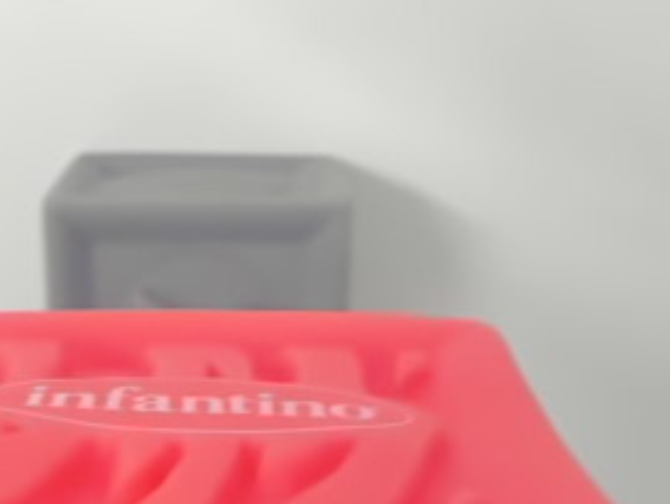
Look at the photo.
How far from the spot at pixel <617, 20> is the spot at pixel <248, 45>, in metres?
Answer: 0.075m
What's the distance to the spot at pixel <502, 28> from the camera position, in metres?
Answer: 0.261m
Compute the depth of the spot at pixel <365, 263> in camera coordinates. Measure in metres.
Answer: 0.269m
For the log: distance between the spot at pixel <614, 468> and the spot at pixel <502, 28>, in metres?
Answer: 0.101m
